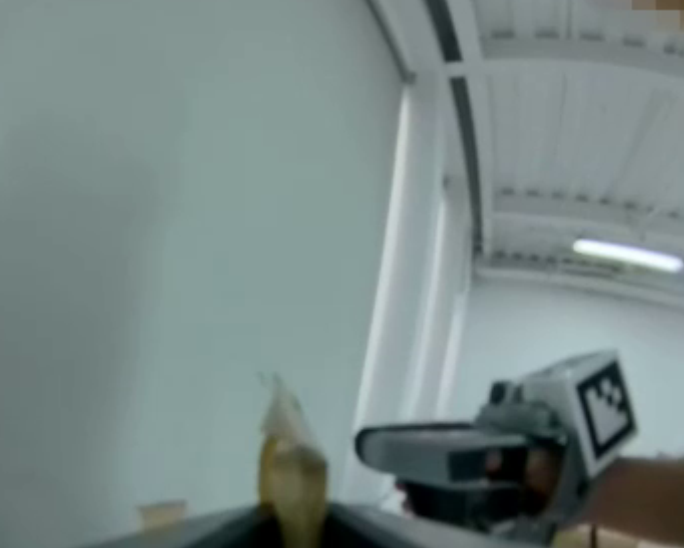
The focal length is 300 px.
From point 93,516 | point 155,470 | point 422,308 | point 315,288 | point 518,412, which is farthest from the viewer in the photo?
point 422,308

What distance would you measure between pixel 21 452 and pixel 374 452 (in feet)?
1.22

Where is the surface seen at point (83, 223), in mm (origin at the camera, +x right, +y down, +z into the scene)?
(-289, -75, 281)

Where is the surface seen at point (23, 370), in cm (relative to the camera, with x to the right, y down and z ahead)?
(-32.9, 7.8, 20.0)

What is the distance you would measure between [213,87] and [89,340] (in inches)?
17.35

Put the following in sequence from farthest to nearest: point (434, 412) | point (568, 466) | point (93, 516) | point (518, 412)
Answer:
point (434, 412) > point (93, 516) > point (518, 412) > point (568, 466)

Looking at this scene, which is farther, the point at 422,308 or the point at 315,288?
the point at 422,308

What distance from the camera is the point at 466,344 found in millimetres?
3709

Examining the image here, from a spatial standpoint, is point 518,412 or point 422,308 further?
point 422,308

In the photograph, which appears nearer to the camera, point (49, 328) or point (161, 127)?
point (49, 328)

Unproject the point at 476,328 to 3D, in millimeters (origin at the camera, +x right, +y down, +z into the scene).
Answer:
(1720, 627, 3739)

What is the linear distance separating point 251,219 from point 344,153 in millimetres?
474

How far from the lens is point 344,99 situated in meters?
0.91

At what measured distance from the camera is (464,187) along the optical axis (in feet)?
7.55

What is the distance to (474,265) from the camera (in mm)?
3681

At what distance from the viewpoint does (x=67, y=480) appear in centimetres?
21.1

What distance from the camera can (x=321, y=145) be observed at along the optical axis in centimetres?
79.1

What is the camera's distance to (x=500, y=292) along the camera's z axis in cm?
378.7

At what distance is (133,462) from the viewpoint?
298 millimetres

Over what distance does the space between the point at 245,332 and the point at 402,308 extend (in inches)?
30.44

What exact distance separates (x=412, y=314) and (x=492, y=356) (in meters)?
3.02

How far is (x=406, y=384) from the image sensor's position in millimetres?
1092

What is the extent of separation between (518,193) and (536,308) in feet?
5.35
